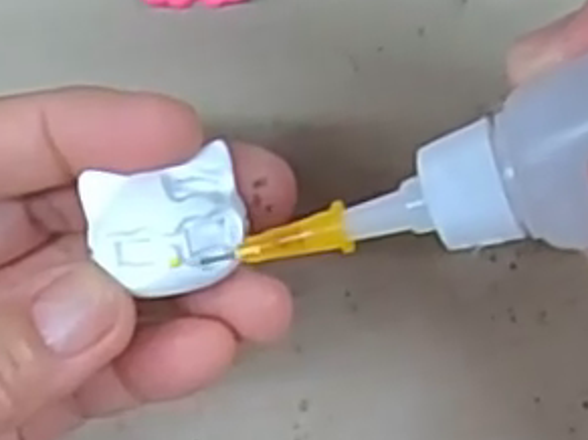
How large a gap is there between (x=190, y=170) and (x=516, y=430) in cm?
10.4

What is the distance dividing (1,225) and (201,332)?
0.141 ft

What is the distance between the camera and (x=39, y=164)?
18.8 cm

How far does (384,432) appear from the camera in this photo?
0.247 meters

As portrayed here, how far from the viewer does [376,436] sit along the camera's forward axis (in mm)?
246

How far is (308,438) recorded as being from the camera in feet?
0.801

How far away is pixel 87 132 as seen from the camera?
0.605 ft

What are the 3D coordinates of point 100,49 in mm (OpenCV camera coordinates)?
(-41, -37, 249)

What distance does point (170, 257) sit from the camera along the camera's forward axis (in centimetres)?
18.2

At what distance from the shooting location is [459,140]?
0.167 metres

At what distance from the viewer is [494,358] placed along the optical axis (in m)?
0.252

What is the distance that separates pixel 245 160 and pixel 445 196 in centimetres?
4.0

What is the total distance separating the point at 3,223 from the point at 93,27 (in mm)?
61

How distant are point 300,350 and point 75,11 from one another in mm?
87

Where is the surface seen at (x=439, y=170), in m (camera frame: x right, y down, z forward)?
(0.020, -0.007, 0.167)

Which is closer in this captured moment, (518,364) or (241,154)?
(241,154)

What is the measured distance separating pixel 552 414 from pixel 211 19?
4.33 inches

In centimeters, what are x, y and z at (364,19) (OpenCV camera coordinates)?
(1.5, -4.3, 25.4)

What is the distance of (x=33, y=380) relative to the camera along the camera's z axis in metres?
0.178
